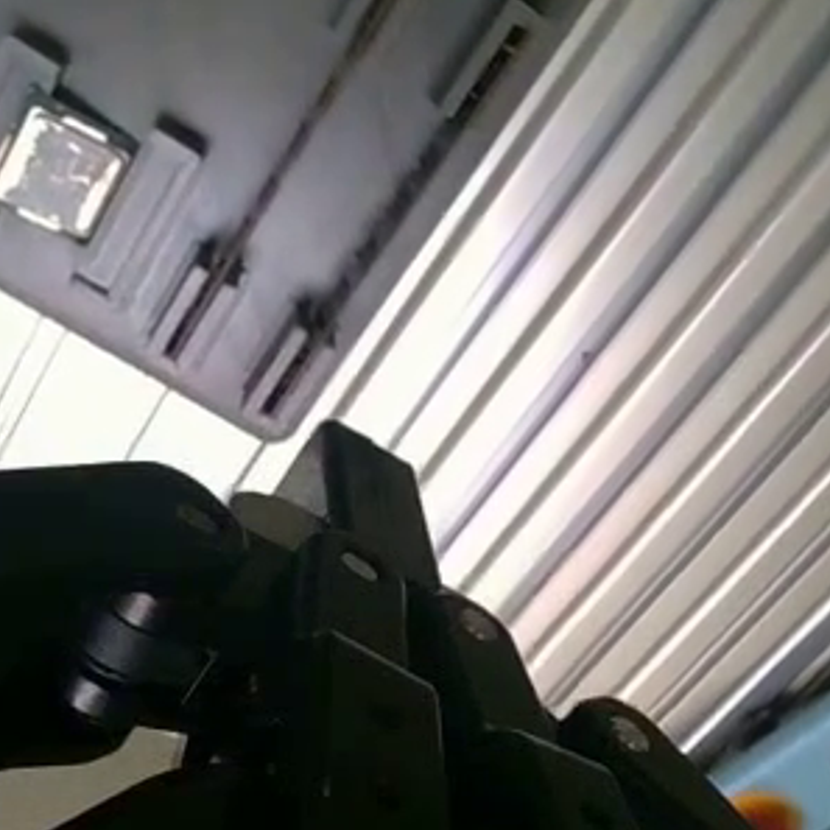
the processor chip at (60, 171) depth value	33.2 cm
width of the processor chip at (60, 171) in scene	3.4 cm
